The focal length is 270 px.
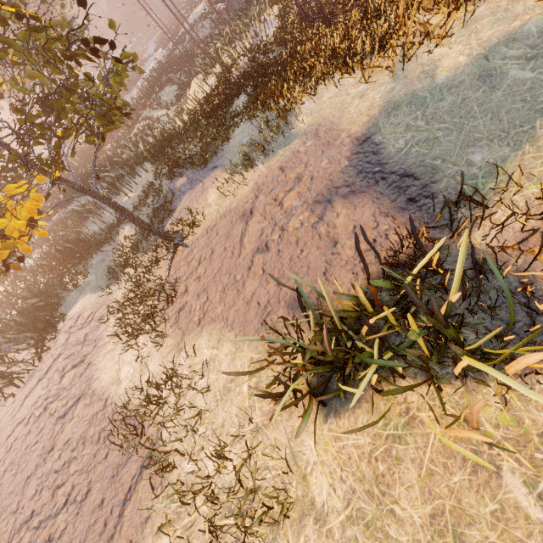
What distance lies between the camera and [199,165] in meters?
9.26

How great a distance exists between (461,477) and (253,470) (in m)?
2.38

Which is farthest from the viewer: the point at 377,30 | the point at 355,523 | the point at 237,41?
the point at 237,41

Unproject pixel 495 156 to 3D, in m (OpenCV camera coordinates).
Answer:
(2.87, -1.48, 3.49)

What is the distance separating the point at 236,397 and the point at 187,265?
12.5ft

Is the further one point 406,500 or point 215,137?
point 215,137

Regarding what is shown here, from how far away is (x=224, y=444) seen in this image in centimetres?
400

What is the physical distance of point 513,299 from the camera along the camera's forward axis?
275 cm

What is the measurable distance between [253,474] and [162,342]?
10.7 ft

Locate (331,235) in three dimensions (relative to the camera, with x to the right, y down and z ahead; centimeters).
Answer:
(101, -61, 457)

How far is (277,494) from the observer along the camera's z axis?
328 cm

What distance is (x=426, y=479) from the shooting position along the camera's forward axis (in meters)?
2.57

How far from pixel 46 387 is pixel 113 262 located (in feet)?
13.1

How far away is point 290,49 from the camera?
39.4ft

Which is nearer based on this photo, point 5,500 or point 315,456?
point 315,456

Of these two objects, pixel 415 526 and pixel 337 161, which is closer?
pixel 415 526

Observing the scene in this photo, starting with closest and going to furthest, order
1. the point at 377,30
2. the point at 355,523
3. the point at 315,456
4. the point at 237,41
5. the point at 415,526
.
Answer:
the point at 415,526, the point at 355,523, the point at 315,456, the point at 377,30, the point at 237,41

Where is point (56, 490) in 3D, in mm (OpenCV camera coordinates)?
(-3952, 4030, 4988)

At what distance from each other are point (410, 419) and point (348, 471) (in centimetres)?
89

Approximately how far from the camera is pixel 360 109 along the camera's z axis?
18.2 ft

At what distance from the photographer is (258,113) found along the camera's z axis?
28.9 ft

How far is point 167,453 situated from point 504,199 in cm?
594

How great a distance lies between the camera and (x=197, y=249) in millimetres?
7133
